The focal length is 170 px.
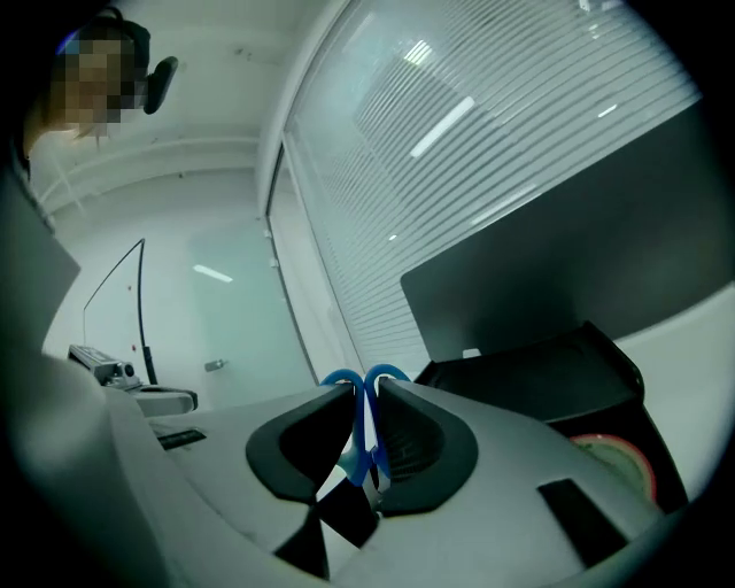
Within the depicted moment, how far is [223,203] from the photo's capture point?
1.413m

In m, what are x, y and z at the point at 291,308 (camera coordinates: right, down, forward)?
(-0.677, 0.131, 1.436)

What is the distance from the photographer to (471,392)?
6.43 inches

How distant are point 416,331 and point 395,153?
0.466 metres

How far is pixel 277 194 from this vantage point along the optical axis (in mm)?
1340

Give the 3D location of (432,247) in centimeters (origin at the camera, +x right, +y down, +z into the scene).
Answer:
(14.1, -10.2, 36.4)

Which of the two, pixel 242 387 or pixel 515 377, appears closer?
pixel 515 377

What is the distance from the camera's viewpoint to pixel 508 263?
21.9cm

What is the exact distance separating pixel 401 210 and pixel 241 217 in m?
1.831

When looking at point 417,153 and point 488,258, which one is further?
point 417,153

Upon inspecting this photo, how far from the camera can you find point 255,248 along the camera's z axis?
4.723 feet

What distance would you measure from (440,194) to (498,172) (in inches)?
4.85

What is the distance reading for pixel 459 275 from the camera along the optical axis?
283 mm

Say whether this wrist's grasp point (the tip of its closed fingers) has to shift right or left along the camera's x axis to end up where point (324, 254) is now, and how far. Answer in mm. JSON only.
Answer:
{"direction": "left", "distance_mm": 181}

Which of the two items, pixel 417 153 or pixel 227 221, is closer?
pixel 417 153

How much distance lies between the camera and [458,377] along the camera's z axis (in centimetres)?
20.5

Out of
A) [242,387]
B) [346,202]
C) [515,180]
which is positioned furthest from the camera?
[242,387]

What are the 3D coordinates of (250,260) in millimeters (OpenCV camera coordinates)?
(-1080, -306, 1399)

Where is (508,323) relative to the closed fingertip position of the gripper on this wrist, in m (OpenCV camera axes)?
(0.234, -0.004, 0.129)

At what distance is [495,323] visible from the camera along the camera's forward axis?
0.826ft

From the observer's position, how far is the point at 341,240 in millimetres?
613

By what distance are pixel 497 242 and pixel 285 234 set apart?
69.58 inches

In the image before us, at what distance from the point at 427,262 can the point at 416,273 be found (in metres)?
0.037

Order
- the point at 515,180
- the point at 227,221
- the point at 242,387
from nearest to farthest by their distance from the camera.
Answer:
the point at 515,180, the point at 242,387, the point at 227,221

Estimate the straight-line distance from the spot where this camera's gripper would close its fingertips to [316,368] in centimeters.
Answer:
147.5

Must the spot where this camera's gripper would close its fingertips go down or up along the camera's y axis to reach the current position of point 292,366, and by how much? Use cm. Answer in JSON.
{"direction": "down", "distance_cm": 56.1}

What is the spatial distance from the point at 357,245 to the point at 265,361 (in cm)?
127.9
